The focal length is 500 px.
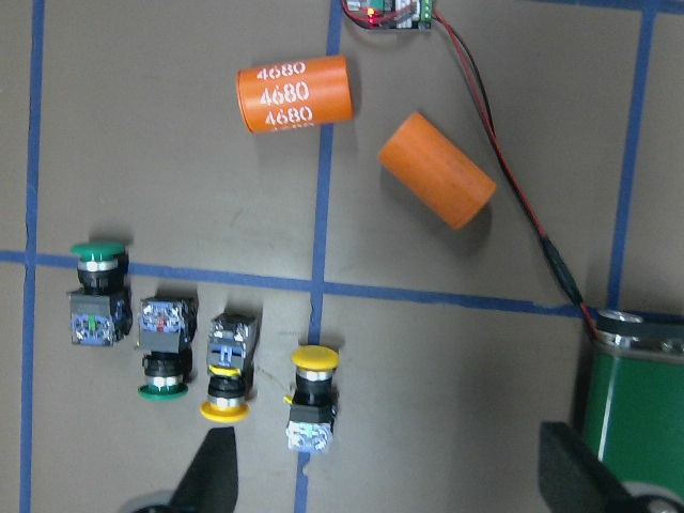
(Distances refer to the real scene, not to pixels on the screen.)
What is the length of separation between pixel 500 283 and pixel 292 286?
170mm

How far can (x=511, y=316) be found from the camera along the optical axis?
0.404 m

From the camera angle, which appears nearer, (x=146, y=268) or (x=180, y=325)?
(x=180, y=325)

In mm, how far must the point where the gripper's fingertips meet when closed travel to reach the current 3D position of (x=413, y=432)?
274

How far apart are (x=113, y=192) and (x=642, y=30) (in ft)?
1.430

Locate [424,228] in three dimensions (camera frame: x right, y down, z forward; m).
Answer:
(0.064, -0.024, 0.400)

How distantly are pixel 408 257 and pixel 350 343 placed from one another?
0.284 ft

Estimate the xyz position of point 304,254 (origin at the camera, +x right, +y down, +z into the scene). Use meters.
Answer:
(-0.033, -0.003, 0.405)

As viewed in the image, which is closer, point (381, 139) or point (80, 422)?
point (381, 139)

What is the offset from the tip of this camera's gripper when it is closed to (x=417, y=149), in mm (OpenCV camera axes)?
(39, -135, 191)

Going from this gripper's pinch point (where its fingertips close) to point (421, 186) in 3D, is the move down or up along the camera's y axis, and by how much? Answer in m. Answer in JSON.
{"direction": "up", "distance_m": 0.110}

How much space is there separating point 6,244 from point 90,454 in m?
0.192

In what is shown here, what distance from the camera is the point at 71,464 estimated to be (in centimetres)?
42.7

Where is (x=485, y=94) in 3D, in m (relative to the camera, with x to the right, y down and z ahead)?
(0.110, -0.128, 0.387)

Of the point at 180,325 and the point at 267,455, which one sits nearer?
the point at 180,325

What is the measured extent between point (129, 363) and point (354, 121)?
27.4cm

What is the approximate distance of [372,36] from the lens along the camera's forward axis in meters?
0.386

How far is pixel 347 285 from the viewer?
40.6 centimetres

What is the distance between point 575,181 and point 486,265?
96 millimetres

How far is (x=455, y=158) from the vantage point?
35.2cm

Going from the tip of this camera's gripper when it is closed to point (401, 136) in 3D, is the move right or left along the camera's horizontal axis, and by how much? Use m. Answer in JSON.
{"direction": "right", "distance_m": 0.028}

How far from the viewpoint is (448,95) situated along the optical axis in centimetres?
38.9

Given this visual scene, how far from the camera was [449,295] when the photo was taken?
404 millimetres

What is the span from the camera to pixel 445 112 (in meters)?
0.390

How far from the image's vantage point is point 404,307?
1.333ft
